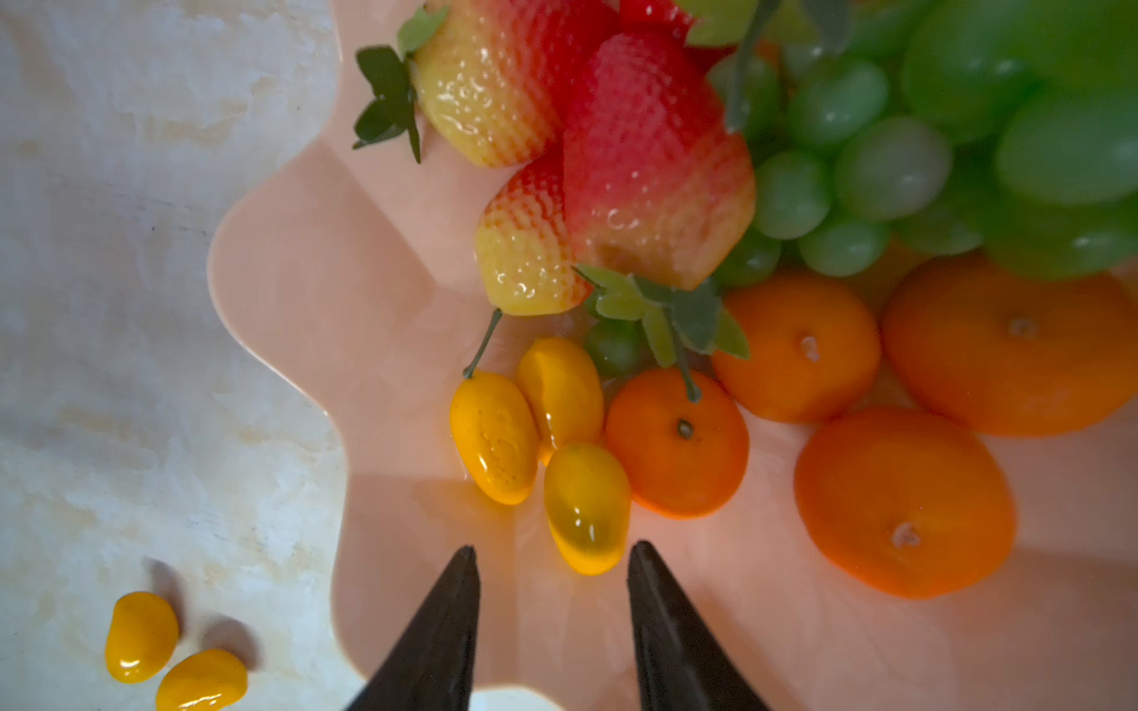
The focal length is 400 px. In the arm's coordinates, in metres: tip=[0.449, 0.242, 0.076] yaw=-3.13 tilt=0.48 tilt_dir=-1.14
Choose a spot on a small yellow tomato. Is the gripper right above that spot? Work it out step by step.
Small yellow tomato: at (587, 482)
Going straight down, the gripper lands at: (568, 542)
Error right in the image ≈ 0.005 m
Error up in the image ≈ 0.017 m
Image right, in the arm's axes = (cos(yaw), sin(yaw)) = (cos(-3.13), sin(-3.13)) = (-1.000, -0.012)
Image up, in the arm's axes = (-sin(yaw), cos(yaw)) = (0.012, -1.000)
Move = error right × image right + error up × image up = 0.005 × (-1.000, -0.012) + 0.017 × (0.012, -1.000) = (-0.005, -0.017) m
Target = tip + move = (0.449, 0.242) + (-0.005, -0.017) = (0.444, 0.225) m
Distance to move = √((-0.005)² + (-0.017)²) = 0.018 m
Lined up (within 0.02 m)? 0.018 < 0.02, so yes
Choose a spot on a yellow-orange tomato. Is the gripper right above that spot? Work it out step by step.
Yellow-orange tomato: at (207, 682)
Going straight down, the gripper lands at: (568, 542)
Error right in the image ≈ -0.173 m
Error up in the image ≈ -0.098 m
Image right, in the arm's axes = (cos(yaw), sin(yaw)) = (cos(-3.13), sin(-3.13)) = (-1.000, -0.012)
Image up, in the arm's axes = (-sin(yaw), cos(yaw)) = (0.012, -1.000)
Move = error right × image right + error up × image up = -0.173 × (-1.000, -0.012) + (-0.098) × (0.012, -1.000) = (0.172, 0.100) m
Target = tip + move = (0.449, 0.242) + (0.172, 0.100) = (0.621, 0.342) m
Distance to move = √(0.172² + 0.100²) = 0.199 m
Lined up (within 0.02 m)? 0.199 ≥ 0.02, so no
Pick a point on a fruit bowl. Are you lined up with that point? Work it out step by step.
Fruit bowl: at (345, 287)
Going straight down, the gripper lands at: (568, 542)
Error right in the image ≈ -0.066 m
Error up in the image ≈ 0.065 m
Image right, in the arm's axes = (cos(yaw), sin(yaw)) = (cos(-3.13), sin(-3.13)) = (-1.000, -0.012)
Image up, in the arm's axes = (-sin(yaw), cos(yaw)) = (0.012, -1.000)
Move = error right × image right + error up × image up = -0.066 × (-1.000, -0.012) + 0.065 × (0.012, -1.000) = (0.067, -0.064) m
Target = tip + move = (0.449, 0.242) + (0.067, -0.064) = (0.516, 0.178) m
Distance to move = √(0.067² + (-0.064)²) = 0.093 m
Lined up (within 0.02 m)? 0.093 ≥ 0.02, so no
